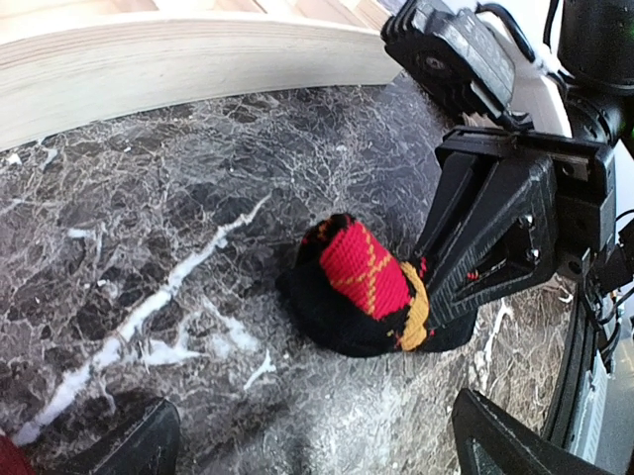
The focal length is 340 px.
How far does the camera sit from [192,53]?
0.134 metres

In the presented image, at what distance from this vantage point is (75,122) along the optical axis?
121 millimetres

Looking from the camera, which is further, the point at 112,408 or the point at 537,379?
the point at 537,379

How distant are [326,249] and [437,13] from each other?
9.2cm

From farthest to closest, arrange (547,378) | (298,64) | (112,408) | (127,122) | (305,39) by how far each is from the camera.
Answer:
(547,378), (298,64), (305,39), (127,122), (112,408)

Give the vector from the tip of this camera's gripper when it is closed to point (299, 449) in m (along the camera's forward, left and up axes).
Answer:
(0.020, 0.006, -0.027)

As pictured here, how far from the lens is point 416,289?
0.411 feet

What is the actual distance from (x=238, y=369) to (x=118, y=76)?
129 millimetres

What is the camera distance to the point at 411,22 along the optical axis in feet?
0.315

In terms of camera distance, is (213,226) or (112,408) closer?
(112,408)

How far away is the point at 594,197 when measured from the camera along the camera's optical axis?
10.9 cm

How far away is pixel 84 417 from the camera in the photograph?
0.270 ft

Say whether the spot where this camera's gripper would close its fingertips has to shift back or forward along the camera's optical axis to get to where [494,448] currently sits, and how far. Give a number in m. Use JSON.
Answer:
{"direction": "back", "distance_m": 0.027}

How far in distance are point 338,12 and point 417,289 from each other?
0.207m

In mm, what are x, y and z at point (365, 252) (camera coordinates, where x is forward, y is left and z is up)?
(111, -19, -5)

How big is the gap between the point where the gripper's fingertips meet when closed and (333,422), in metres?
0.039

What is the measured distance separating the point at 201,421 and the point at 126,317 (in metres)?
0.045

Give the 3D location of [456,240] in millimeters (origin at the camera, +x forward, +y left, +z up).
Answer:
(132, -61, -1)

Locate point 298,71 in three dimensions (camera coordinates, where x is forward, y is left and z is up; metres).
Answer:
(0.197, 0.006, 0.105)

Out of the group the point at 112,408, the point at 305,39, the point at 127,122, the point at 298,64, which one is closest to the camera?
the point at 112,408

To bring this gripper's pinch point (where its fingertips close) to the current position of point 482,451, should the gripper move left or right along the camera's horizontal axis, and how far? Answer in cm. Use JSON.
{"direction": "right", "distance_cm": 4.7}

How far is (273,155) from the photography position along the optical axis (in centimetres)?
17.6

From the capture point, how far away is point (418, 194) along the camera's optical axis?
0.749ft

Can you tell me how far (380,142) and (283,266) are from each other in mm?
135

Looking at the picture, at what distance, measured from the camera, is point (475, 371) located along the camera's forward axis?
0.583 feet

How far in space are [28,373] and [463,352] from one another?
0.691 ft

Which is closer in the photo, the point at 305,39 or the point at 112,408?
the point at 112,408
